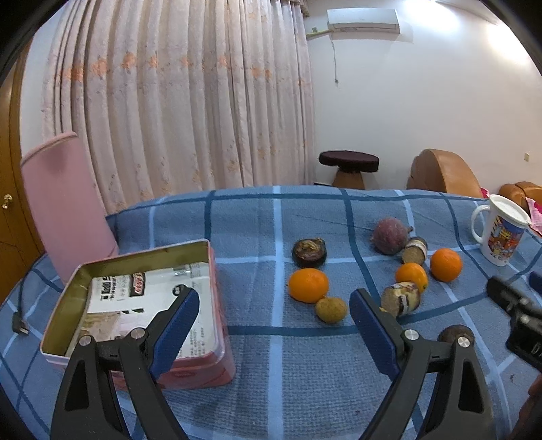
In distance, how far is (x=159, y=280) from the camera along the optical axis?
229mm

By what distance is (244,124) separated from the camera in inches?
50.74

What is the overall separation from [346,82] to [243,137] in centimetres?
156.5

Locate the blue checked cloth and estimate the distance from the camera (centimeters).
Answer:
(278, 372), 13.5 centimeters

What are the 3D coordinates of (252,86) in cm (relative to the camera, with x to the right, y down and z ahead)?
(-15.0, -110.6, 127.6)

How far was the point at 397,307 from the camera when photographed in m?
0.155

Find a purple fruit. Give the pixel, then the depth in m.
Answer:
(390,231), 0.234 m

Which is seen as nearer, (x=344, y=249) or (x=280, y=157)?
(x=344, y=249)

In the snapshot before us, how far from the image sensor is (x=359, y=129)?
80.21 inches

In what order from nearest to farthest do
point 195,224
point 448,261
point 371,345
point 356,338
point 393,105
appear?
point 371,345
point 356,338
point 448,261
point 195,224
point 393,105

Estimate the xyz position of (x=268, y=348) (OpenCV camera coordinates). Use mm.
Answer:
(-3, 96, 156)

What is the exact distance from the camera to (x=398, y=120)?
68.77 inches

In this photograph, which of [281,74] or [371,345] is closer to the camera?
[371,345]

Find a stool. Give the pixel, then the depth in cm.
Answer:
(349, 166), 179.4 cm

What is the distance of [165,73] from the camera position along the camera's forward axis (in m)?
0.763

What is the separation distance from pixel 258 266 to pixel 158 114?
1.020m

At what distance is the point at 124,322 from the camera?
0.564ft

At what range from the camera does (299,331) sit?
0.171 m

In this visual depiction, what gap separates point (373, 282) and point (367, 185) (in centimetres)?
243.1

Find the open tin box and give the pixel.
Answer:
[85,271]

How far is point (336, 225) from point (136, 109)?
98.6 centimetres

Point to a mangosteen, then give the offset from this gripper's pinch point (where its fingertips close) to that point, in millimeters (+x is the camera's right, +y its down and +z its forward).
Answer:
[309, 252], offset (43, -12, 112)
